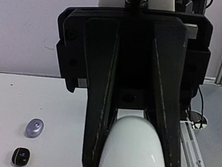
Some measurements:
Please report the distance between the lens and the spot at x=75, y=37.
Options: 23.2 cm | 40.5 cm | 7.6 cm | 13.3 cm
13.3 cm
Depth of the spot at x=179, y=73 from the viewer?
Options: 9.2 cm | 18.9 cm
9.2 cm
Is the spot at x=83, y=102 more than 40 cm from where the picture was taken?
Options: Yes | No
Yes
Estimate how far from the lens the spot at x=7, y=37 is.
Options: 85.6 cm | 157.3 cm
85.6 cm
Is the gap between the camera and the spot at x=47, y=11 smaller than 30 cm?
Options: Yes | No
No
